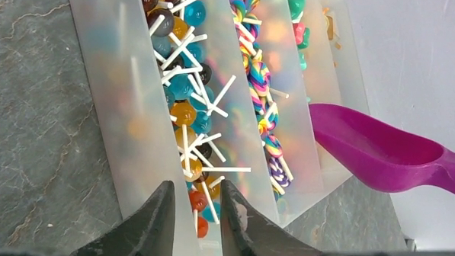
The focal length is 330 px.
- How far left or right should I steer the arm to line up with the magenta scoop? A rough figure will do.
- Right by 152 mm.
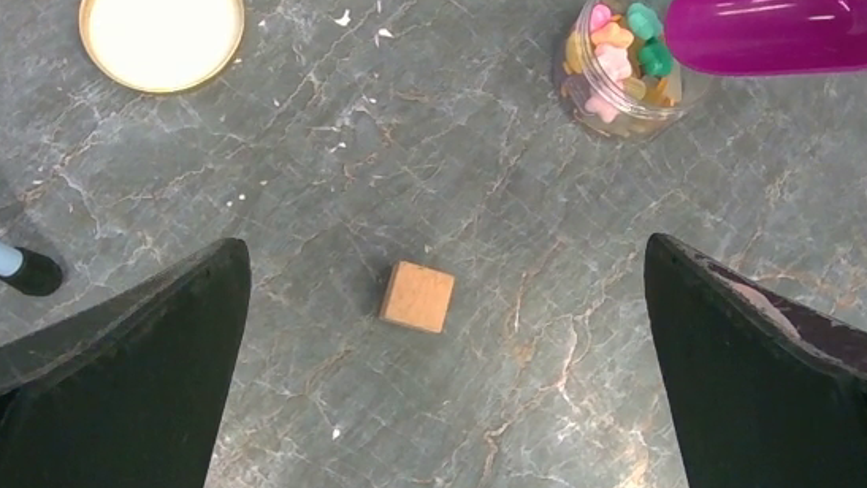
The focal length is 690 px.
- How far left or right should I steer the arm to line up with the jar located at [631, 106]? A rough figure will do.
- Right by 102 mm.
